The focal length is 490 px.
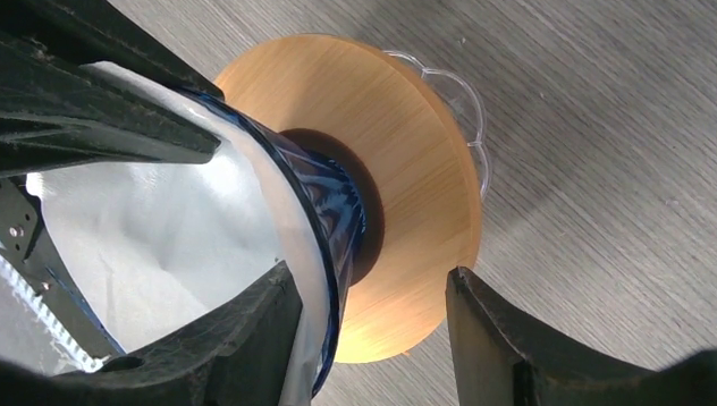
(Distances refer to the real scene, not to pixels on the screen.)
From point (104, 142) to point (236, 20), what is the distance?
0.189 metres

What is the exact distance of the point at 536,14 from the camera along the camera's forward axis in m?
0.212

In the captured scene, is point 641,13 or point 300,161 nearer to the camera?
point 300,161

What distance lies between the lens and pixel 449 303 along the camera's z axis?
0.137m

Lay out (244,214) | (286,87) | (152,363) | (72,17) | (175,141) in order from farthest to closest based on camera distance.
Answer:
1. (286,87)
2. (244,214)
3. (175,141)
4. (72,17)
5. (152,363)

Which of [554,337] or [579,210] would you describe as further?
[579,210]

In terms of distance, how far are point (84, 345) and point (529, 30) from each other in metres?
0.445

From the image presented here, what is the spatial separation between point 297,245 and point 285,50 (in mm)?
80

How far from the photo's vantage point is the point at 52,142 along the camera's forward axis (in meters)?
0.122

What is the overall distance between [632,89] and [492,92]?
0.059 metres

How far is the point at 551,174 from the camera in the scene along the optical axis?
0.225 m

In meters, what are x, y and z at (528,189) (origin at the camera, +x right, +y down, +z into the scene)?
(0.082, -0.006, 0.232)

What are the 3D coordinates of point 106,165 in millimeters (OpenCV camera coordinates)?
(-73, -11, 146)

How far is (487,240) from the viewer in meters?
0.248

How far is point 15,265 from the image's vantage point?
18.15 inches

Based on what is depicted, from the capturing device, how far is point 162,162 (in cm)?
13.8

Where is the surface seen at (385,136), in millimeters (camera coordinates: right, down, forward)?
(9, -21, 155)

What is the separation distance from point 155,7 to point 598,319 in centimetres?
31.1

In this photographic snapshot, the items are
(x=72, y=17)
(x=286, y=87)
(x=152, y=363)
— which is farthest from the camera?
(x=286, y=87)

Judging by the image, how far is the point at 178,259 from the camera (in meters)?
0.150

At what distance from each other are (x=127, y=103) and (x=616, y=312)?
0.222 m

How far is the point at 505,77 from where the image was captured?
0.224m

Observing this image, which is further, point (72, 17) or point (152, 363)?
point (72, 17)
